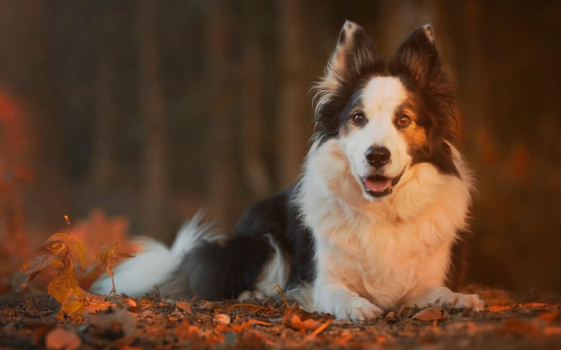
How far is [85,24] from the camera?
26.1m

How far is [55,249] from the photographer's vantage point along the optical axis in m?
4.12

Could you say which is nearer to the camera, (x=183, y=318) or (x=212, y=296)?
(x=183, y=318)

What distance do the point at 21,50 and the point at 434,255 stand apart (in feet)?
25.3

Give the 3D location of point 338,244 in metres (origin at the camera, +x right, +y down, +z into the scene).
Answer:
(0.44, 0.53, 4.87)

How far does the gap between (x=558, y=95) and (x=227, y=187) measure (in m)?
8.36

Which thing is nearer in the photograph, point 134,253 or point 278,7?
point 134,253

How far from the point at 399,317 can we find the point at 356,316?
31 centimetres

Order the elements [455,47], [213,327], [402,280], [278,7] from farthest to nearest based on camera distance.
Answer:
[278,7], [455,47], [402,280], [213,327]

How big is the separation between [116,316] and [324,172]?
214 centimetres

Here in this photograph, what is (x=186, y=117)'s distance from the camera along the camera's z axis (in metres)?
23.7

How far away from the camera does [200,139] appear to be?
26082mm

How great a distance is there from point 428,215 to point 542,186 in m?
9.25

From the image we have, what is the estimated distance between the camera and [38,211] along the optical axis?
991cm

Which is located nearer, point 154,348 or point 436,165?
point 154,348

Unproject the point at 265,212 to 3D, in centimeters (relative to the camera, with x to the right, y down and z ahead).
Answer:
(-14, 35, 592)

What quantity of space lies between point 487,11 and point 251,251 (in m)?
12.3

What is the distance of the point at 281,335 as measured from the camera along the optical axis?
366cm

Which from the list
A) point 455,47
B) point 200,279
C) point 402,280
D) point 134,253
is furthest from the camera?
point 455,47

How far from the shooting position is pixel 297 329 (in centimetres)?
382

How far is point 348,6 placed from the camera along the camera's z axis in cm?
1627

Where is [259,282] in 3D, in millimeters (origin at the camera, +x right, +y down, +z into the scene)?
(-183, 948, 5645)

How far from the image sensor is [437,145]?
4962 millimetres
